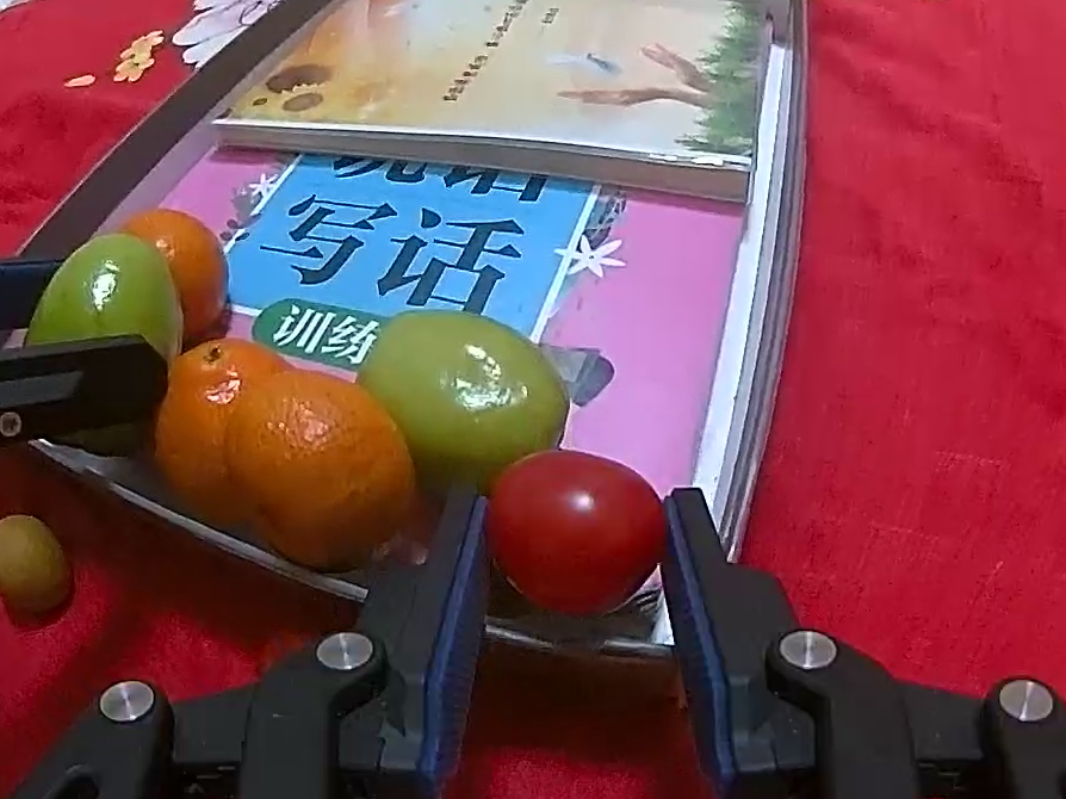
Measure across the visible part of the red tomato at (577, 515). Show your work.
Real span ≈ 2.5 cm
Edge pixels: (568, 612), (583, 454)
Span in the image = √((583 − 568)² + (612 − 454)²) = 159 px
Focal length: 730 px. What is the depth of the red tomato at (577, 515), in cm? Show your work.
Distance from the camera = focal length × real span / span in the image = 730 × 2.5 / 159 = 11.5 cm
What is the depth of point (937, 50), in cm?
28.0
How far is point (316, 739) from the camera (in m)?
0.06
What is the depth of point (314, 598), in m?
0.15
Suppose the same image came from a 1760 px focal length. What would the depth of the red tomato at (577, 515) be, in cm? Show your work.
Distance from the camera = focal length × real span / span in the image = 1760 × 2.5 / 159 = 27.7 cm
